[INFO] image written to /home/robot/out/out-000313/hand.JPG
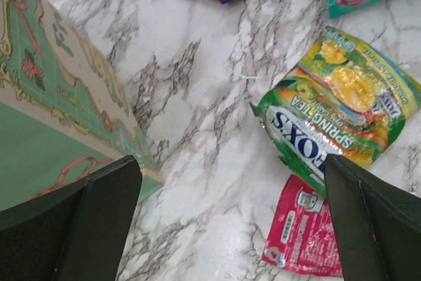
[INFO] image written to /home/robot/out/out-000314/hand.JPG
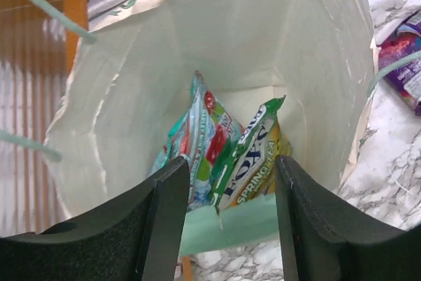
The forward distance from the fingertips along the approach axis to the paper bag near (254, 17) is 18.3 cm.
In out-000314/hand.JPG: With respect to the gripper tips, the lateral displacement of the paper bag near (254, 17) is 1.5 cm to the right.
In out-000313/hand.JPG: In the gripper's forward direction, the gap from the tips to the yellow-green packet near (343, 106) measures 14.4 cm.
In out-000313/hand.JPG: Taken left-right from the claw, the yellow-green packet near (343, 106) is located 10.0 cm to the right.
